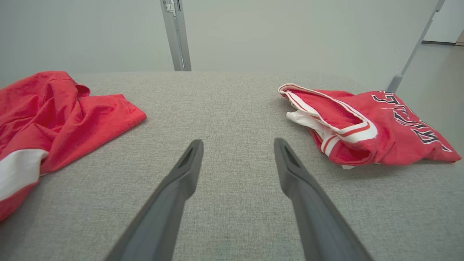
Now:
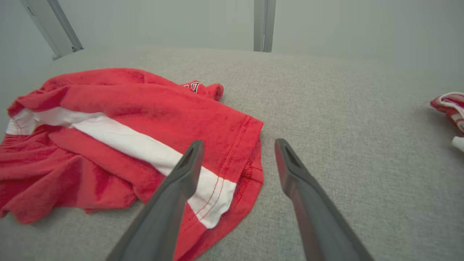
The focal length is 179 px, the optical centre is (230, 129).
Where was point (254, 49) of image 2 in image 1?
[175, 69]
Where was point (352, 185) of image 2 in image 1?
[216, 156]
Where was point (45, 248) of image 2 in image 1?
out of view
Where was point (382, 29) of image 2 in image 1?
[273, 46]
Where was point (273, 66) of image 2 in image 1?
[175, 82]
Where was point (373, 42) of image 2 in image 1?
[269, 57]
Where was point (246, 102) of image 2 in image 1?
[145, 111]
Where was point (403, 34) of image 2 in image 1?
[288, 48]
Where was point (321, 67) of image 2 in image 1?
[213, 79]
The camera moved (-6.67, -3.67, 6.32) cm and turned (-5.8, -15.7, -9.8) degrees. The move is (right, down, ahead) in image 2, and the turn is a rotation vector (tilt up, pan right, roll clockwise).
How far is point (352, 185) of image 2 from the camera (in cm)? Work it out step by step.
Match in image 1: (216, 156)
Lens distortion: small
With the camera's turn undone = (216, 156) rotated by (5.8, 15.7, 9.8) degrees = (262, 139)
Disparity in x = 262 − 352 = -90 px
Pixels from centre = 262 − 230 = 32 px
Depth = (focal length × move right − pixels from centre × move ahead) ÷ disparity = (179 × (-6.67) − 32 × 6.32) ÷ (-90) = (-1193.93 − 202.24) ÷ (-90) = -1396.17 ÷ (-90) = 15.5 cm
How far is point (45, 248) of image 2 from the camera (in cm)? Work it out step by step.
Match in image 1: out of view, so can't triangulate
Depth by eye ≈ 14.3 cm
